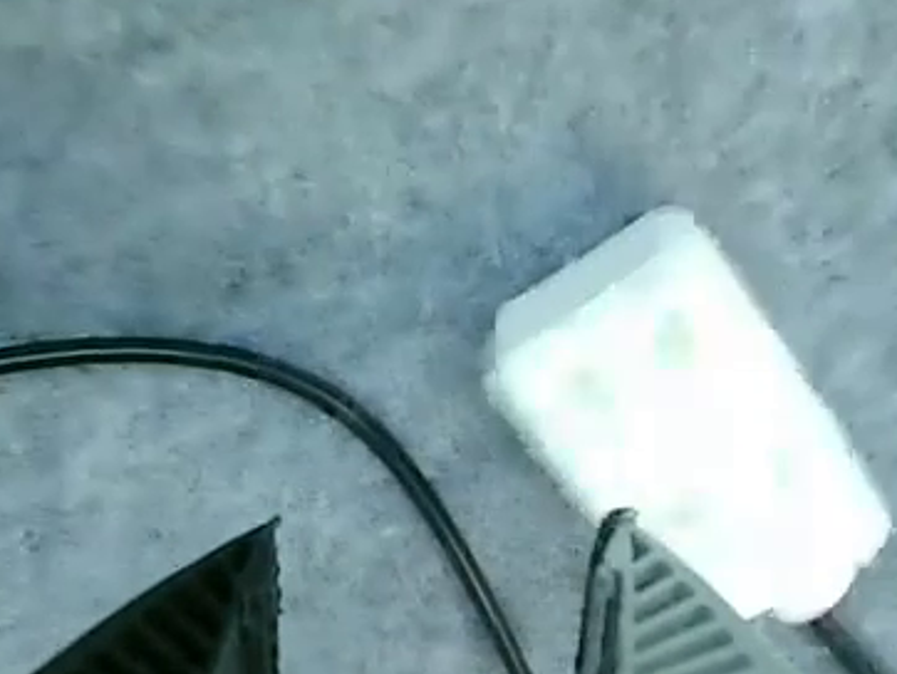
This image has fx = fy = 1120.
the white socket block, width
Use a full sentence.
The real width of the white socket block is roughly 31 millimetres.
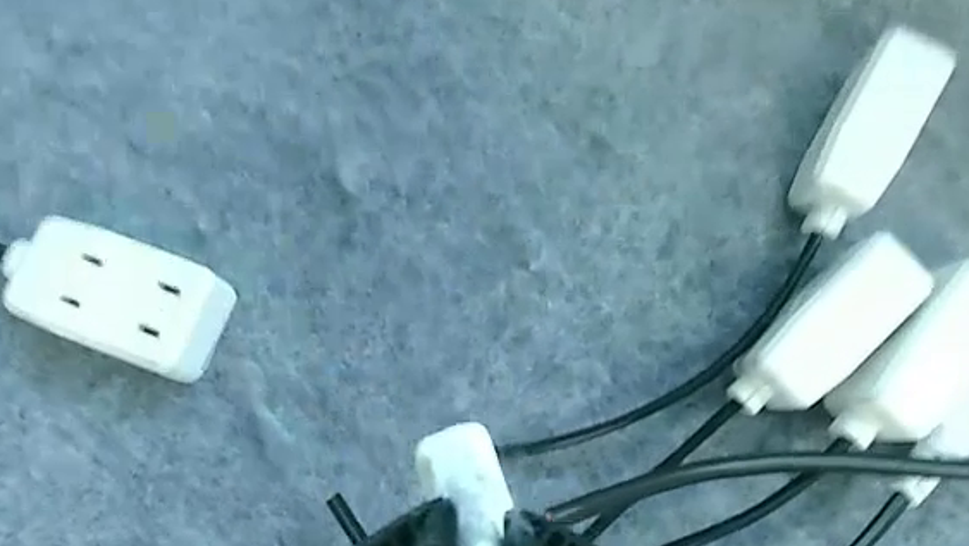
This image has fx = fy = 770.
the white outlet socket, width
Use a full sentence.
The real width of the white outlet socket is roughly 30 millimetres.
